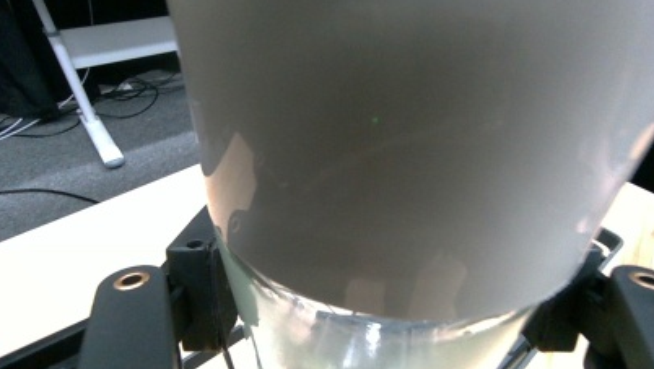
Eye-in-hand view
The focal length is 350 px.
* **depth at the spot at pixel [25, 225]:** 1.13 m.
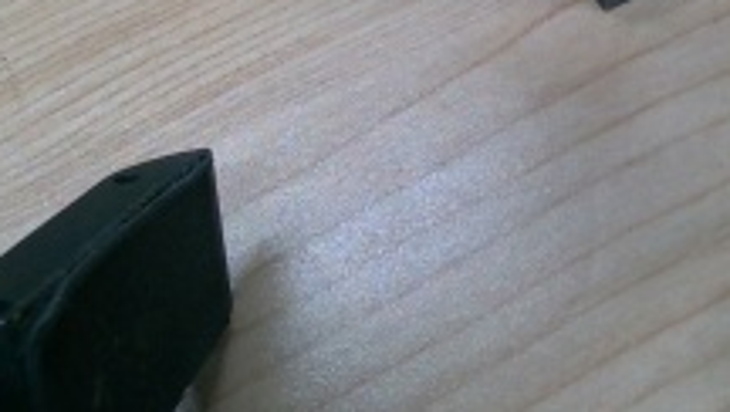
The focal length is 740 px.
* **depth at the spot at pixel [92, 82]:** 0.12 m.
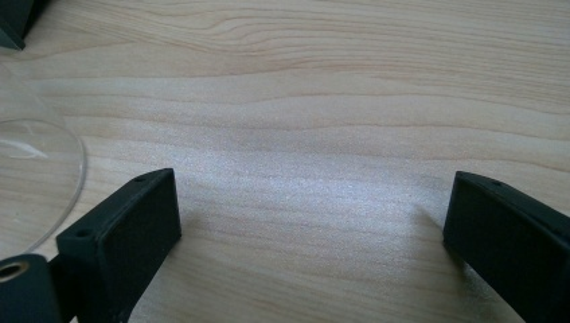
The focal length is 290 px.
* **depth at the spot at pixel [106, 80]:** 0.13 m.
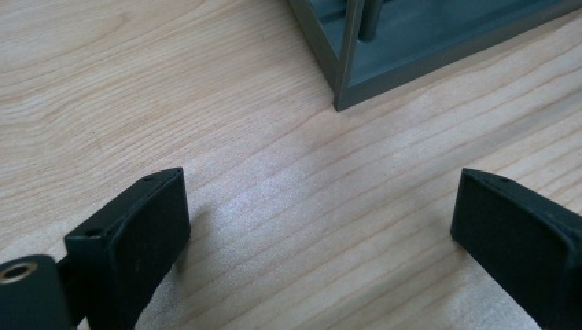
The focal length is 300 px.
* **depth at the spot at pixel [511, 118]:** 0.12 m.
